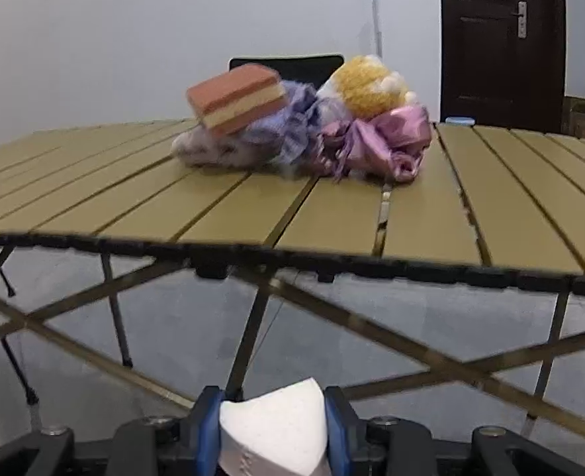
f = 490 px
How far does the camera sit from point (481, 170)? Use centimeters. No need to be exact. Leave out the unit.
44
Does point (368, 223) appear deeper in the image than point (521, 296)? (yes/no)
no
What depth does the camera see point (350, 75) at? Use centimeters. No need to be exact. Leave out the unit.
41
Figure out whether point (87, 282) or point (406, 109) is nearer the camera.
point (406, 109)
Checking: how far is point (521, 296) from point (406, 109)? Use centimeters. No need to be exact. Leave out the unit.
101
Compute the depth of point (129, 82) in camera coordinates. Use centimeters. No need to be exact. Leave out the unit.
208
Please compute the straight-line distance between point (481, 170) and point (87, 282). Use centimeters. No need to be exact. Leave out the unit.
124
